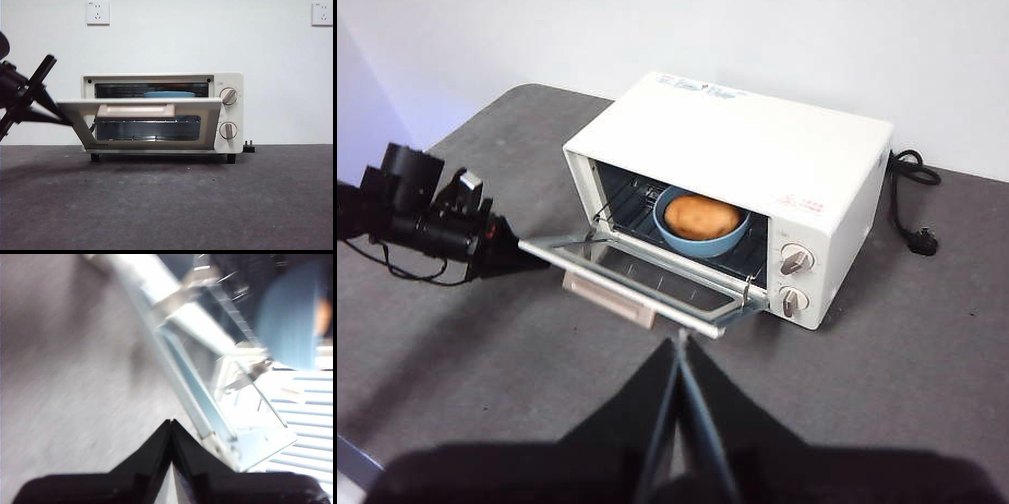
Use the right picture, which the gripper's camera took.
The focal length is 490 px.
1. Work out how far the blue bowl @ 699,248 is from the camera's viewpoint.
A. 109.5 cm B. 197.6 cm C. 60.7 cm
C
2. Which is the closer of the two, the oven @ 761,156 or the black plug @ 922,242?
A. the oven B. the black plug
A
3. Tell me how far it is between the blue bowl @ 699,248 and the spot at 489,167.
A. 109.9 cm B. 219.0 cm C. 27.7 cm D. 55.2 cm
D
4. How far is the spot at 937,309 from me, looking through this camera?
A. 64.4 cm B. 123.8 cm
A
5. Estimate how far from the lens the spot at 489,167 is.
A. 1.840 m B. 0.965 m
B
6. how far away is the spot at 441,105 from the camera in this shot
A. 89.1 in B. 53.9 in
B
